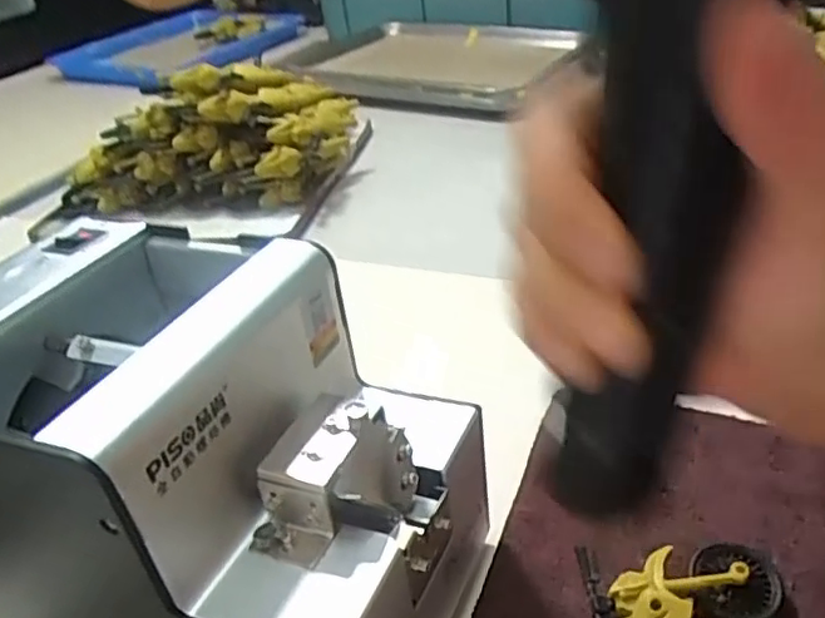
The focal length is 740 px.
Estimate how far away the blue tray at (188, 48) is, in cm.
118.1
